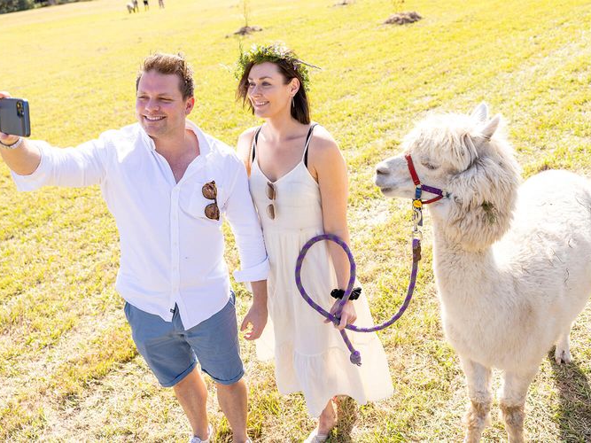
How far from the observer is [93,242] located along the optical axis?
18.6ft

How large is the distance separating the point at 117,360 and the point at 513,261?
3.01m

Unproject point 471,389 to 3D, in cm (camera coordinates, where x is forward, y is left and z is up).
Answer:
(254, -96, -91)

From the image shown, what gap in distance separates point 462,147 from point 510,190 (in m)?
0.28

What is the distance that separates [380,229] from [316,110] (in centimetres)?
493

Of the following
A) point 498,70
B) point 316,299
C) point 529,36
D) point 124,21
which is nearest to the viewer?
point 316,299

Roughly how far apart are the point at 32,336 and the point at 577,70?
9.09 metres

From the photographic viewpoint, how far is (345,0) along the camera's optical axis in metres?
23.1

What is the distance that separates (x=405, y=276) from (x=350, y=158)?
2.90m

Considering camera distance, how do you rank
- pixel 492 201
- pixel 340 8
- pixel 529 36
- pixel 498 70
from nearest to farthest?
pixel 492 201 < pixel 498 70 < pixel 529 36 < pixel 340 8

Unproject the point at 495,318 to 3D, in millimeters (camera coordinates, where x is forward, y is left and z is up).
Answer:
(2264, -971, -470)

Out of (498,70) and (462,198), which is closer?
(462,198)

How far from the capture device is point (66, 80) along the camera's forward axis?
53.5 feet

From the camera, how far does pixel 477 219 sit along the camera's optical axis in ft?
6.67

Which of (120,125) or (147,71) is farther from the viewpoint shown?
(120,125)

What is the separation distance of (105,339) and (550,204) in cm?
353

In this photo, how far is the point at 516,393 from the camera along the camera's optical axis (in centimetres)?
244

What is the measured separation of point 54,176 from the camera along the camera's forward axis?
1.92 metres

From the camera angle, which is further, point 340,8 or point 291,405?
point 340,8

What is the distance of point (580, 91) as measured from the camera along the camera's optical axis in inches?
284

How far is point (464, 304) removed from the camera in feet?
7.43

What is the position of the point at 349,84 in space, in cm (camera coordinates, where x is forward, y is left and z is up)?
(1070, -124, 314)

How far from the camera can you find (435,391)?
306cm
